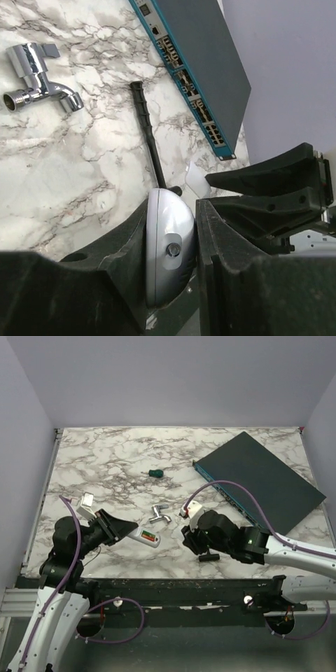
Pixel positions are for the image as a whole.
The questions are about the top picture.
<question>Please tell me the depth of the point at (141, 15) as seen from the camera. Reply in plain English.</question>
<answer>47.5 cm from the camera.</answer>
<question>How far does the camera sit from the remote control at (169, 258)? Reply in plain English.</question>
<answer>It's about 10.1 cm away.</answer>
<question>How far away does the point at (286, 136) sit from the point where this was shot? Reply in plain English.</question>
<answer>79.5 cm, roughly.</answer>
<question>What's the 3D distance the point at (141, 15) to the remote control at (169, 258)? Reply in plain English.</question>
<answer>About 47.9 cm.</answer>
